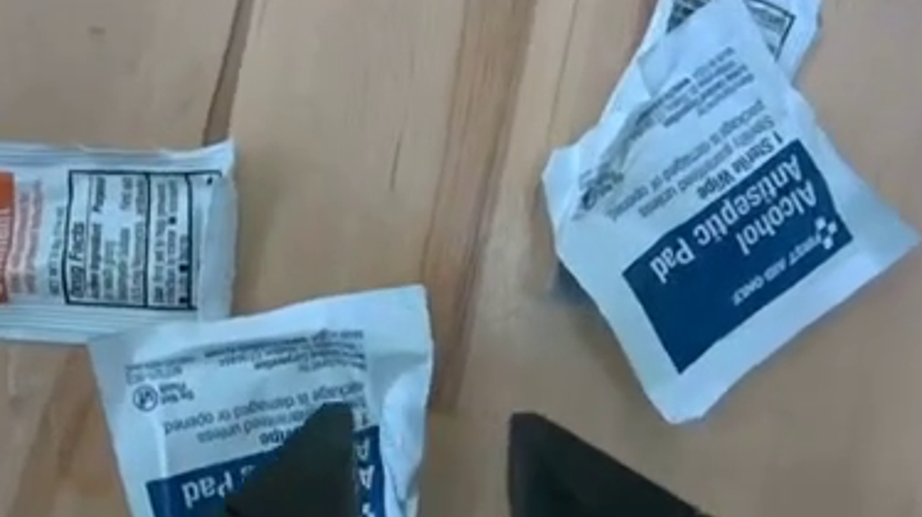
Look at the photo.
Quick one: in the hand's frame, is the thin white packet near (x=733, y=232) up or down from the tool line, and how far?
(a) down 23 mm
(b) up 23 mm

b

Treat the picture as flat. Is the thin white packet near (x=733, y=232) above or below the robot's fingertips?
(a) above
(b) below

a

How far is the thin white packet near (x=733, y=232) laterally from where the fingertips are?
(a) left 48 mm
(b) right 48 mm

b

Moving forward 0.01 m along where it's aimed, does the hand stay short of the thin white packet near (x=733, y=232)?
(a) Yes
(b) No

a

